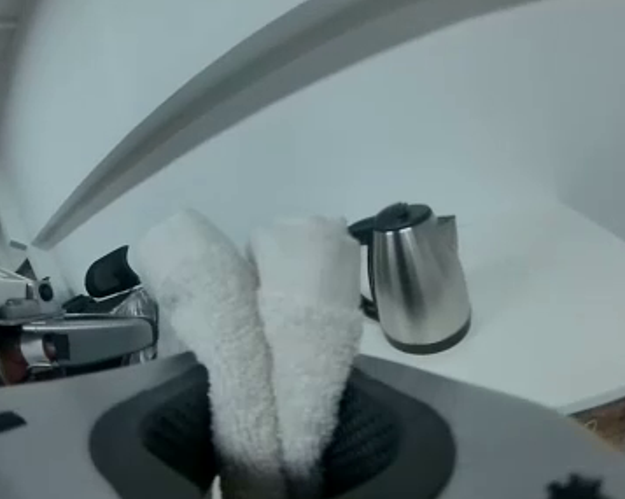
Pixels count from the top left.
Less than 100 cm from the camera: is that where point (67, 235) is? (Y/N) N
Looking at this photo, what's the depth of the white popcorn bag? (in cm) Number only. No white popcorn bag in view
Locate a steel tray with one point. Not in the image
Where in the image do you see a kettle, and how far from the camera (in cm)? (419, 274), 36.4 cm
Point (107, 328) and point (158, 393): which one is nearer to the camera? point (158, 393)
